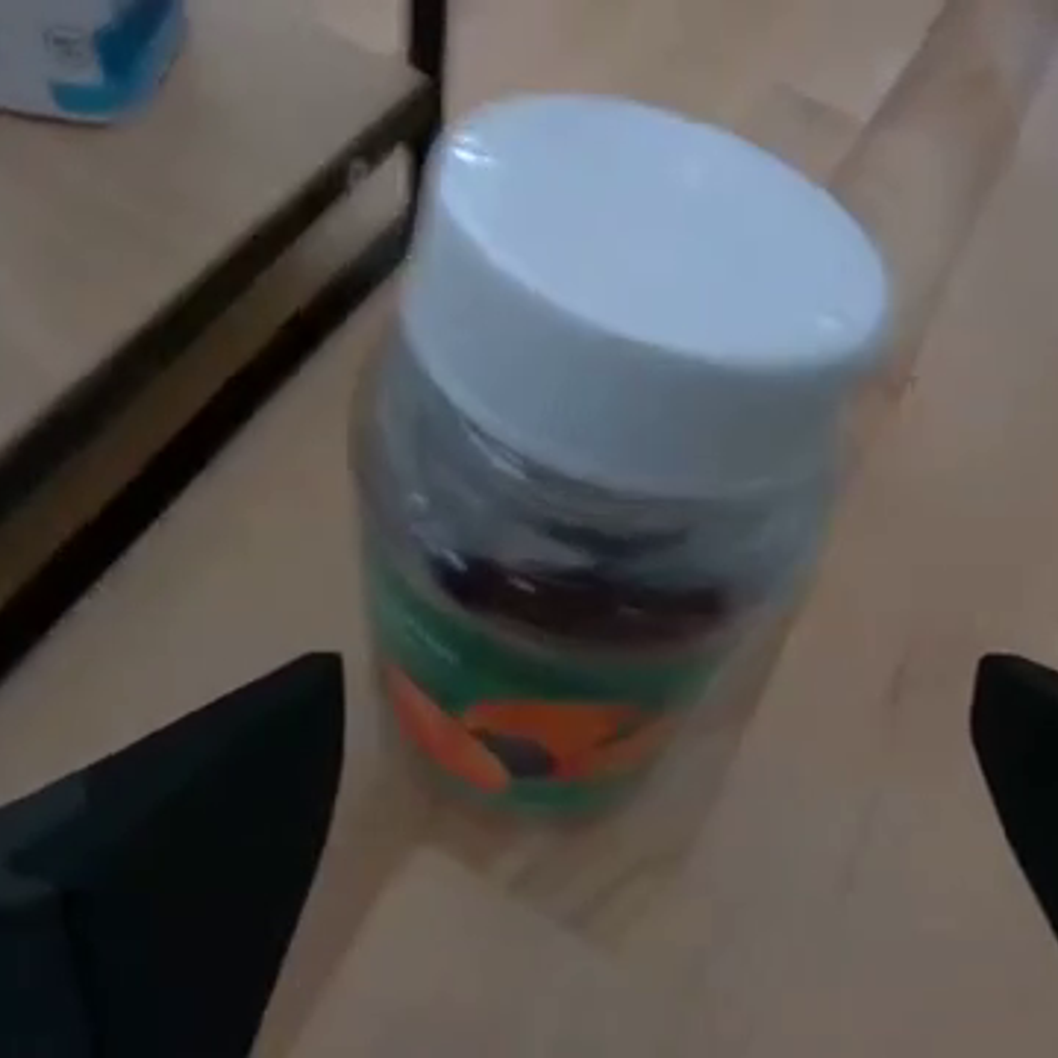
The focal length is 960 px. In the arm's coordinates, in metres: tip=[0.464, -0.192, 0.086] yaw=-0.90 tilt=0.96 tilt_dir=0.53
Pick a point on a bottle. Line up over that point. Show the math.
Bottle: pixel (612, 471)
Going straight down, the gripper lands at: (554, 888)
Offset right in the picture ≈ -0.012 m (as if seen from straight overhead; perspective puts the point's pixel right of the landing spot)
Offset up in the picture ≈ 0.015 m
Picture right, in the arm's axes = (cos(yaw), sin(yaw)) = (cos(-0.90), sin(-0.90)) = (0.622, -0.783)
Picture up, in the arm's axes = (-sin(yaw), cos(yaw)) = (0.783, 0.622)
Move = offset right × picture right + offset up × picture up = -0.012 × (0.622, -0.783) + 0.015 × (0.783, 0.622) = (0.004, 0.019) m
New position = tip + move = (0.464, -0.192) + (0.004, 0.019) = (0.468, -0.173) m
Length of the move = √(0.004² + 0.019²) = 0.019 m
Lined up already (within 0.02 m)? 0.019 < 0.02, so yes
